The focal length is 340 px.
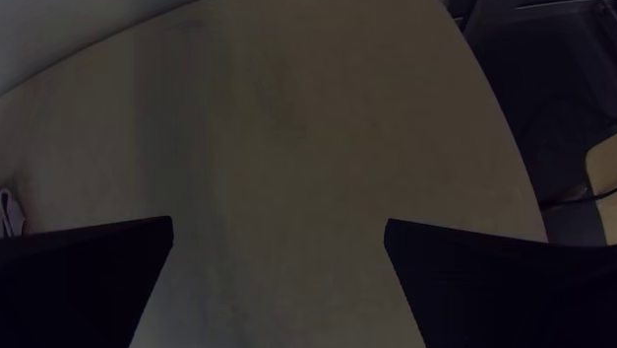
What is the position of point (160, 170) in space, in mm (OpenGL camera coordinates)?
(-157, 2, -338)

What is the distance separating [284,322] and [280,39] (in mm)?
299

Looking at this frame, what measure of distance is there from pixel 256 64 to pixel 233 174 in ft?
0.415

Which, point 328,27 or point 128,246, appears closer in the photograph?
point 128,246

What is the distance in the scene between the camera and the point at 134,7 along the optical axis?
0.380 metres

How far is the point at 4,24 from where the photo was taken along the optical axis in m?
0.300

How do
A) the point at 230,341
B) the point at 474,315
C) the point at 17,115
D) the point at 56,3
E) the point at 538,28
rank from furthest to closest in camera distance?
1. the point at 538,28
2. the point at 17,115
3. the point at 56,3
4. the point at 230,341
5. the point at 474,315

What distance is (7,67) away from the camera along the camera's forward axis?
37.5cm

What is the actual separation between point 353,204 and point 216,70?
211mm

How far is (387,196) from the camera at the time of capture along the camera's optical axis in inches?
12.28

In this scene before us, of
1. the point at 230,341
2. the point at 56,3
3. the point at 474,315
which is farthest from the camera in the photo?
the point at 56,3

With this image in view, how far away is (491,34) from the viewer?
0.566 m

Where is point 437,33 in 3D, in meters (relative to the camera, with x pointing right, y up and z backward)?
(0.153, 0.159, -0.348)

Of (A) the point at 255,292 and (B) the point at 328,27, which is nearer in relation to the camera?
(A) the point at 255,292

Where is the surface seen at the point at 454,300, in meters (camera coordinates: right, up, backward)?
(0.036, -0.031, -0.073)

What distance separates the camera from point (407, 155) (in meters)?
0.319

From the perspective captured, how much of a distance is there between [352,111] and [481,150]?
0.140m

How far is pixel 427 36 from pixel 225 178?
0.893ft

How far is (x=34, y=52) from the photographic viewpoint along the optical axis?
1.236 feet

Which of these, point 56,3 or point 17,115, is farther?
point 17,115

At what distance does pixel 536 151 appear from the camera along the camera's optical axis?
47.5 cm

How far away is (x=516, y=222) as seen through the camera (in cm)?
29.2

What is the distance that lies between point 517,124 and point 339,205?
38.9 cm
